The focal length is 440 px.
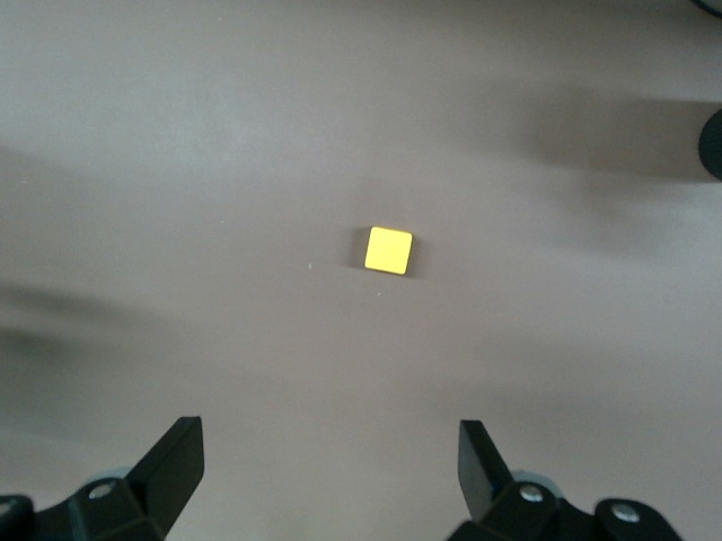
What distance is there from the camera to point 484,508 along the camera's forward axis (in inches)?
4.72

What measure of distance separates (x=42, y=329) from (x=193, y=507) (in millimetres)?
336

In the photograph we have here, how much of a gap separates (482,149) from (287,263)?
0.291 m

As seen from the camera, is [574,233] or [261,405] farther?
[261,405]

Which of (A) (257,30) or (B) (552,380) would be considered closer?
(A) (257,30)

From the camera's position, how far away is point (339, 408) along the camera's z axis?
0.604 meters

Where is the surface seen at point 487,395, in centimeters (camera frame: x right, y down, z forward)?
(16.8, 16.6, 59.0)

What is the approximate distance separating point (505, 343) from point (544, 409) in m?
0.108

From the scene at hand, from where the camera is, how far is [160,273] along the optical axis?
0.593 metres

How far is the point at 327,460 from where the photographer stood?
0.615 meters

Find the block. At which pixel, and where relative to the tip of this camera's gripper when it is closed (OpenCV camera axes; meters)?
[389,248], offset (0.042, -0.088, 0.360)

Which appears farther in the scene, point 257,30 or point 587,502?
point 587,502

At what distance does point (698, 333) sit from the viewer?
1.849 ft

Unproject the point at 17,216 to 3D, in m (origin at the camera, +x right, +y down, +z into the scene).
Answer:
(-0.476, -0.076, 0.593)

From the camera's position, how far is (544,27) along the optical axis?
1.730 ft

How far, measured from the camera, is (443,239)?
1.860 ft

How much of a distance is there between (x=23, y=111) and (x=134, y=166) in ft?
0.542

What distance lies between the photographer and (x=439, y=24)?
1.749 ft
